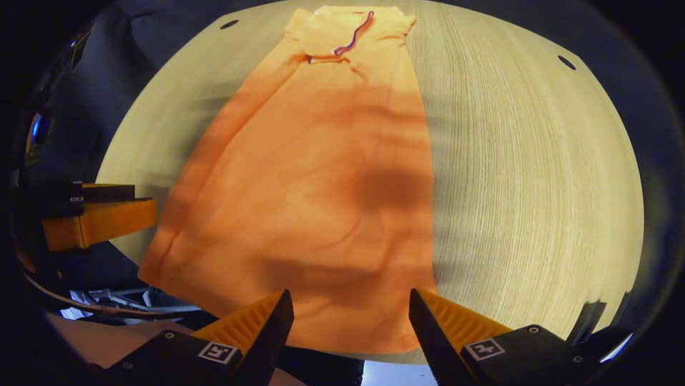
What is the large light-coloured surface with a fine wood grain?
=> A wooden table
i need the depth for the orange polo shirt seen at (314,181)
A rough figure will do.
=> about 18 centimeters
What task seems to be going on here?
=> Folding laundry
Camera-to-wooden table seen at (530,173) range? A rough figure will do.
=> about 17 centimeters
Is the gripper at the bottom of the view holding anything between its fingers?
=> No, its fingers are open with nothing gripped between them.
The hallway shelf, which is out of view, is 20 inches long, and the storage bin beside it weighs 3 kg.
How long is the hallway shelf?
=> 20 inches
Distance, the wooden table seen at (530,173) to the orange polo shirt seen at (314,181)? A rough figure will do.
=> about 21 centimeters
